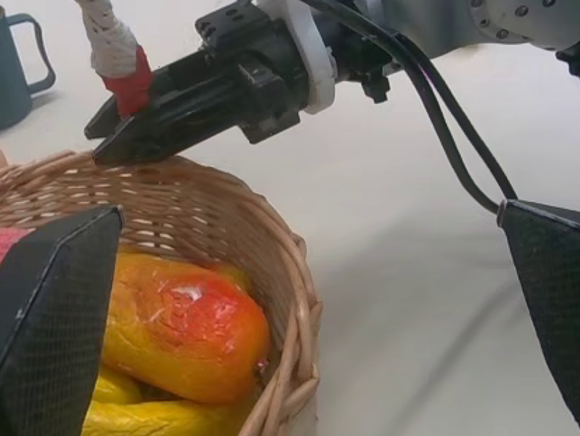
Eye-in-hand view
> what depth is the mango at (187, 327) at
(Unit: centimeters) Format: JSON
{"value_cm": 23}
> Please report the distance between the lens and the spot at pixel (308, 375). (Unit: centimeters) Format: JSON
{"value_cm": 19}
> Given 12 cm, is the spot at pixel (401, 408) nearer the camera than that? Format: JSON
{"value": false}
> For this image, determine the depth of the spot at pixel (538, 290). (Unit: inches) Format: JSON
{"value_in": 4}
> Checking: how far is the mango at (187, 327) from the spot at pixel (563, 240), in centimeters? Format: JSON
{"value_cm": 17}
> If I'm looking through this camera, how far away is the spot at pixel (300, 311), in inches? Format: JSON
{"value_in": 8}
